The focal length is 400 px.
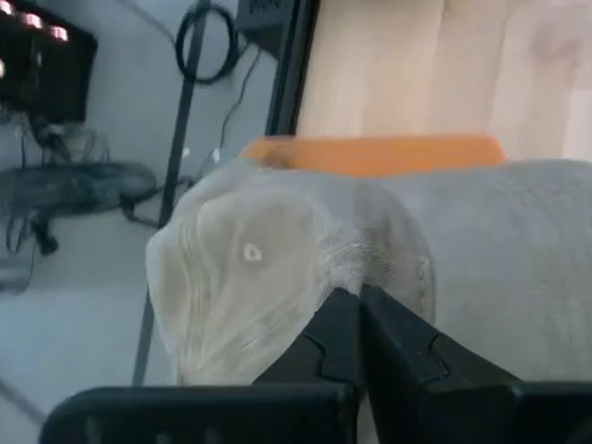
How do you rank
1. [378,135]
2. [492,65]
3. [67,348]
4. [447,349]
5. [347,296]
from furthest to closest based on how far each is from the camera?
[67,348]
[378,135]
[492,65]
[347,296]
[447,349]

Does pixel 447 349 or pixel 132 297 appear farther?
pixel 132 297

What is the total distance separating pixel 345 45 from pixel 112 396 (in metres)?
0.360

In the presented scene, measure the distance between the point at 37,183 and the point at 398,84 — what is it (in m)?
1.637

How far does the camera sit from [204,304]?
10.7 centimetres

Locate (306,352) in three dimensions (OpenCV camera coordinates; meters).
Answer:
(0.002, 0.022, 0.068)

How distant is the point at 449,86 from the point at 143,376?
1571 mm

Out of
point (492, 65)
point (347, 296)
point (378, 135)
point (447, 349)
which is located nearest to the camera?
point (447, 349)

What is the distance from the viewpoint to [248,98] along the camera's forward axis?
1.427 meters

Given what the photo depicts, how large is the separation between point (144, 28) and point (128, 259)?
1017 millimetres

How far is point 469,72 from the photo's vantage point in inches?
11.35

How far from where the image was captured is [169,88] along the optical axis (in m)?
1.661

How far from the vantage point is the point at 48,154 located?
193.0cm

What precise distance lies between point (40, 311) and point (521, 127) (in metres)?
2.263

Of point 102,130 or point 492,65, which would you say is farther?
point 102,130

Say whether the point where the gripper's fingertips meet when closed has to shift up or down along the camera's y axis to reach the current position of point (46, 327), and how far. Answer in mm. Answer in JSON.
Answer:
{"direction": "down", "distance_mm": 481}

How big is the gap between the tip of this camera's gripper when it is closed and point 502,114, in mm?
231

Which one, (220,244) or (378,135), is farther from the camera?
(378,135)

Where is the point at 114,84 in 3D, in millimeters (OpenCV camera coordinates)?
(-834, -632, 1873)

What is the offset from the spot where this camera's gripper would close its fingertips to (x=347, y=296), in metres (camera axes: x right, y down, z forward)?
(-0.003, -0.002, -0.013)

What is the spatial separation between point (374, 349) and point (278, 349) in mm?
25

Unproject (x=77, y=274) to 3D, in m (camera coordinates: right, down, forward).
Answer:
(-0.981, 0.236, 1.829)

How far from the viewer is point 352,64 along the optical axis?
0.343 metres

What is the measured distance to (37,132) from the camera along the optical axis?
1.922 metres

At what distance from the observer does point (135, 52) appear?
181.4cm

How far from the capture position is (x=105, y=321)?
1.688 metres

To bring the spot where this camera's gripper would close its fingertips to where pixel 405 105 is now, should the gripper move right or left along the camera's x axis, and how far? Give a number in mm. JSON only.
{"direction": "right", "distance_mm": 71}
